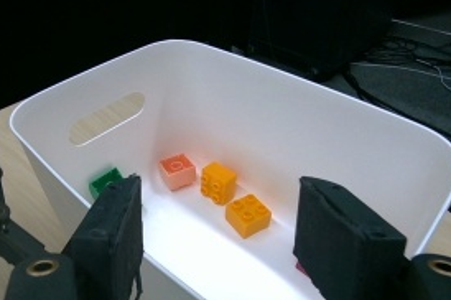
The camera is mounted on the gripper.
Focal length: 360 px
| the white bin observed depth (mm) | 300 |
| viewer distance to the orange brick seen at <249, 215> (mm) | 334 |
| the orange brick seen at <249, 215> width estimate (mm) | 35 |
